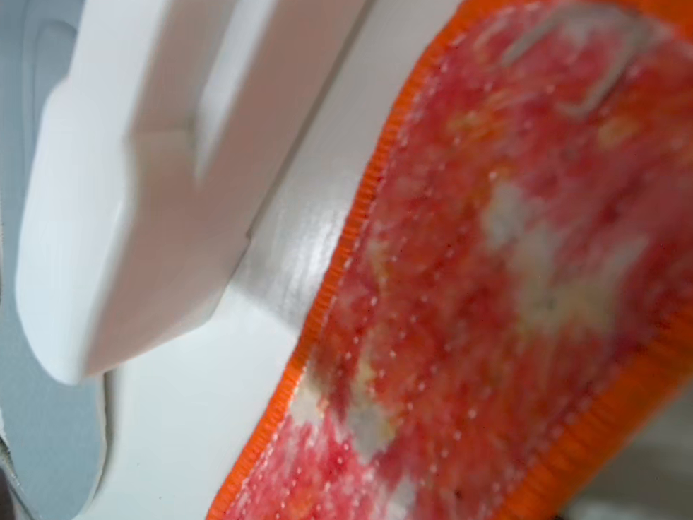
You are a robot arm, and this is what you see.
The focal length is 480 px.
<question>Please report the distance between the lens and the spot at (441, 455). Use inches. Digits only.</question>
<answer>4.1</answer>
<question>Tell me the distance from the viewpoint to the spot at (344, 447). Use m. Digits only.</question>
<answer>0.116</answer>
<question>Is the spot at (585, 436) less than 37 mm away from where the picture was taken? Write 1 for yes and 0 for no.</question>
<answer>0</answer>
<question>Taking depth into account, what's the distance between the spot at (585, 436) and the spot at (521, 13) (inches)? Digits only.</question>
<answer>2.5</answer>
